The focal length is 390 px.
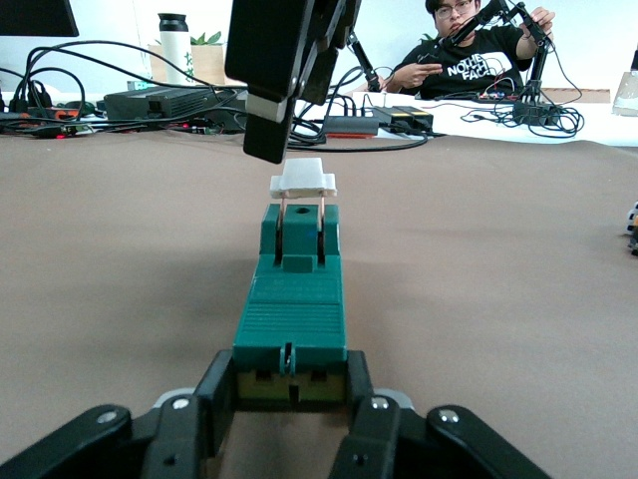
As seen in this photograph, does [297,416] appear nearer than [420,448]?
No

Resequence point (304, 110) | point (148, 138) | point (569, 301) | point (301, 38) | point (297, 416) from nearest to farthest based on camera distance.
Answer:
point (297, 416) < point (301, 38) < point (569, 301) < point (148, 138) < point (304, 110)

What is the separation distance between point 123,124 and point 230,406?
62.8 cm

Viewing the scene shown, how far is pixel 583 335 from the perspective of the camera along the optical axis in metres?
0.193

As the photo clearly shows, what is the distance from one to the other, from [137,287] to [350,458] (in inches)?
7.27

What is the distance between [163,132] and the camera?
64.4 centimetres

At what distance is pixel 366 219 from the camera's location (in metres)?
0.327

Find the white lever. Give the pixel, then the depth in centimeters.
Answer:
[303, 180], 22.1 centimeters

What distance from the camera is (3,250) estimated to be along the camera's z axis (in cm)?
26.7

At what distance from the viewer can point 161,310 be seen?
8.19 inches

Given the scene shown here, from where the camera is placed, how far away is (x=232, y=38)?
168 mm

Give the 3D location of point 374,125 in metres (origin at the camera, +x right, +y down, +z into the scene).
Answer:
(0.089, -0.202, 0.658)

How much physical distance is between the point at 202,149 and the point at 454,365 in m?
0.472

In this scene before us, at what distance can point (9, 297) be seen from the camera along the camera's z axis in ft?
0.711

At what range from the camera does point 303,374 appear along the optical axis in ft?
0.478

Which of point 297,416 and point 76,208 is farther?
point 76,208

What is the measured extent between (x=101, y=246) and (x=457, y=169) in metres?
0.389

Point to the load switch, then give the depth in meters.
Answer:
(292,298), 0.167 meters

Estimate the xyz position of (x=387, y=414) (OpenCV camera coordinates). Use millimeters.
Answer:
(19, 49, 111)
